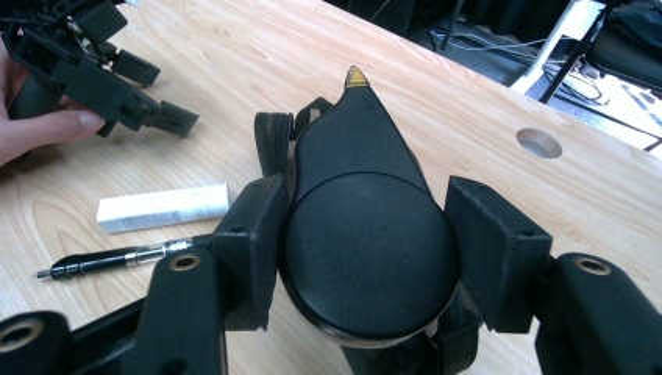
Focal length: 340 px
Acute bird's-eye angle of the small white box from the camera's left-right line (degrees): 12 degrees
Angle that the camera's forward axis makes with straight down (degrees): 41 degrees
